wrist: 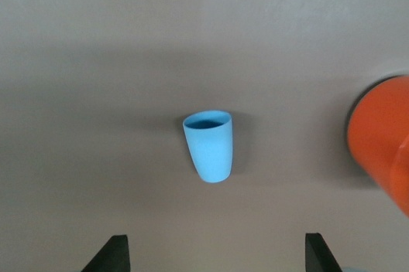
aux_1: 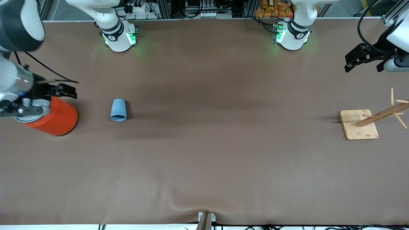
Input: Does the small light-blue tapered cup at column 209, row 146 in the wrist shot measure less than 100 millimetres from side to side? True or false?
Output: True.
